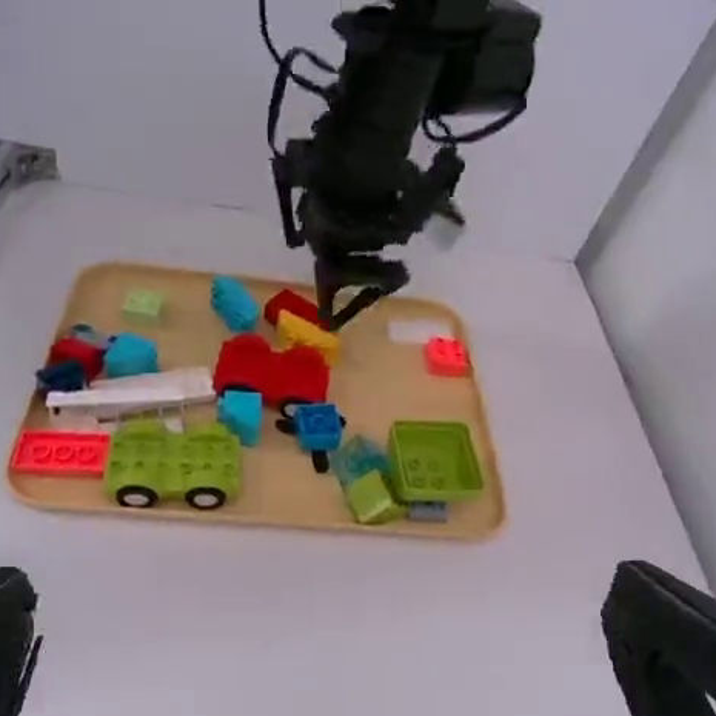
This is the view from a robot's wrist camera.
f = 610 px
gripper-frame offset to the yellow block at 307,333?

1.3 centimeters left, 12.8 centimeters down, 43.1 centimeters forward.

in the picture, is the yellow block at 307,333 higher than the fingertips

Yes.

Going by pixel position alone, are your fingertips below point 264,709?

No.

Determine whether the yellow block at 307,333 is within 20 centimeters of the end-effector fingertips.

No.

